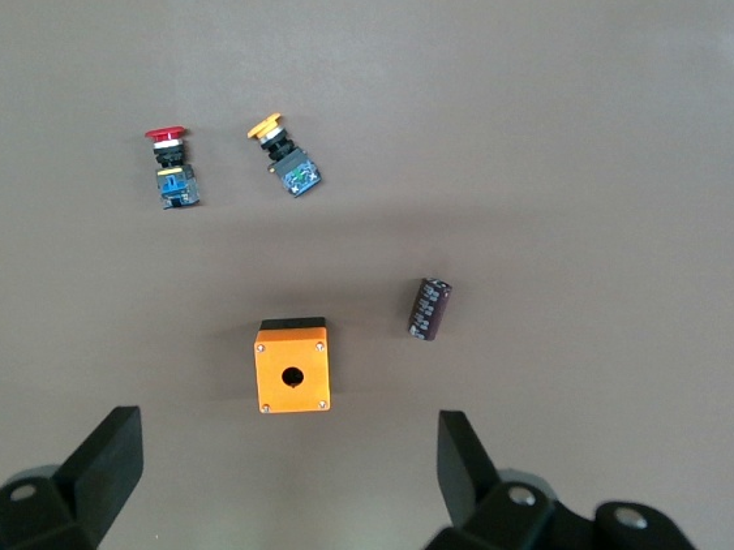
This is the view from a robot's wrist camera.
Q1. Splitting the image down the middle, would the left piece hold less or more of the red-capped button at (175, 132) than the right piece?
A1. more

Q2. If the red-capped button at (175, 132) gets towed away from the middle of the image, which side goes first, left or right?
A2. left

